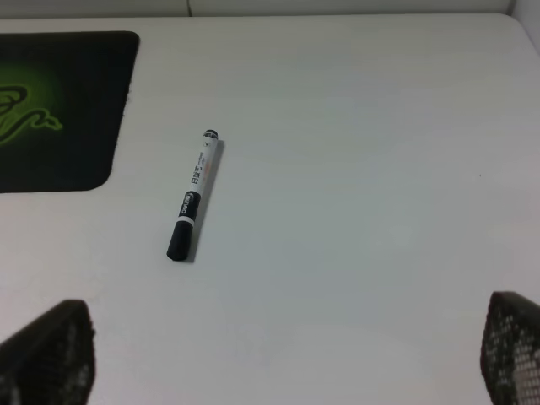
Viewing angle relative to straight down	38 deg
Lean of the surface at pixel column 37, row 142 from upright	88 deg
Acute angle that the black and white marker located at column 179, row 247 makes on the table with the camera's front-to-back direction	10 deg
